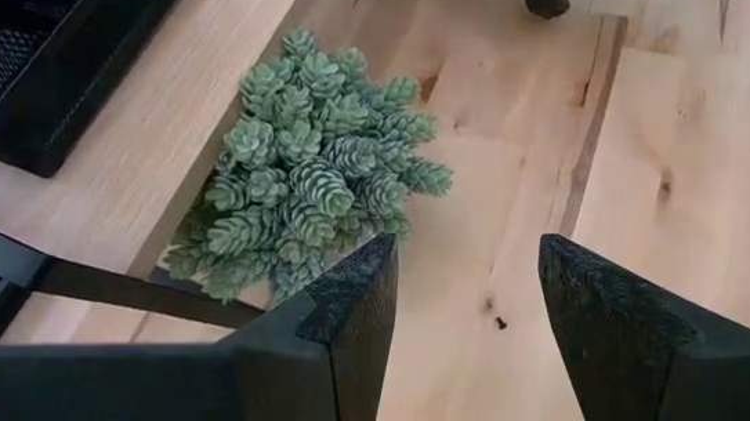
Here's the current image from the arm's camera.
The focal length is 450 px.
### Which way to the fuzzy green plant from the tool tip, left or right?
left

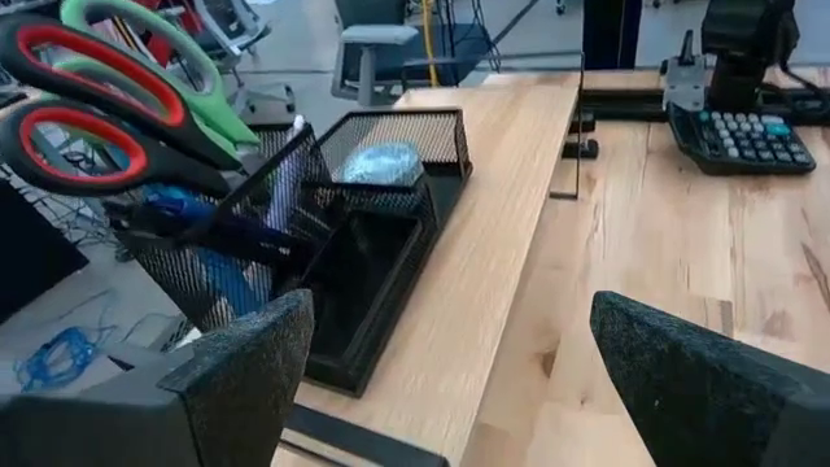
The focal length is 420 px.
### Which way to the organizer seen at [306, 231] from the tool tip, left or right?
left

